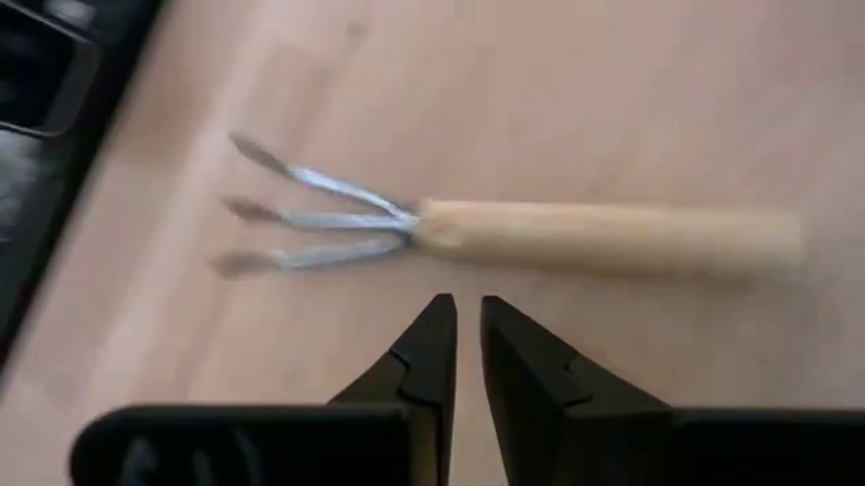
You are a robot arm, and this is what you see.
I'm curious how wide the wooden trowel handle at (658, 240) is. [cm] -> 1.7 centimetres
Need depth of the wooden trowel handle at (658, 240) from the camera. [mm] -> 116 millimetres
